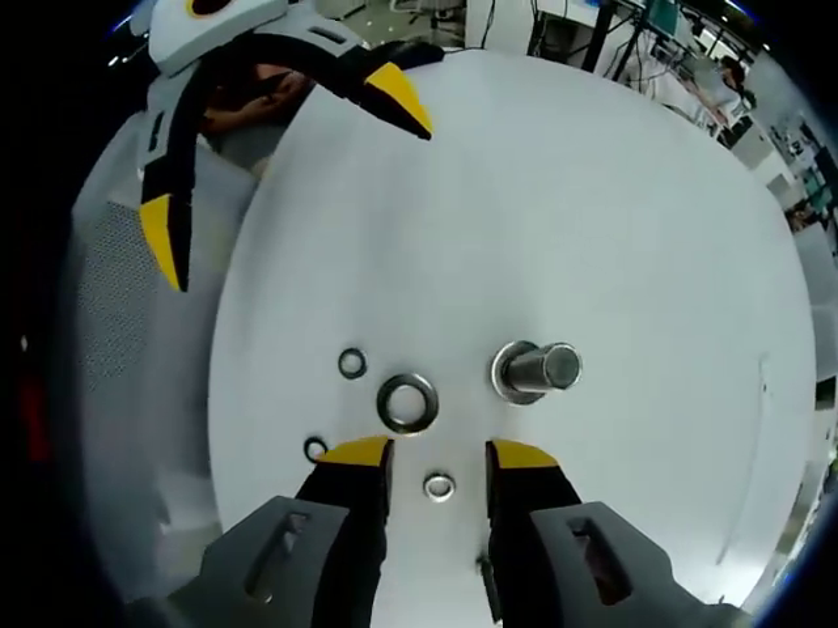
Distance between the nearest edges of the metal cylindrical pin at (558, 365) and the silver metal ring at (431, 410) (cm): 3.8
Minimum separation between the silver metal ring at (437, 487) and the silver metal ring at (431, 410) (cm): 2.6
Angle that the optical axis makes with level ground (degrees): 75
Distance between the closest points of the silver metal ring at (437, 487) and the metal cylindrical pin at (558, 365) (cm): 6.3
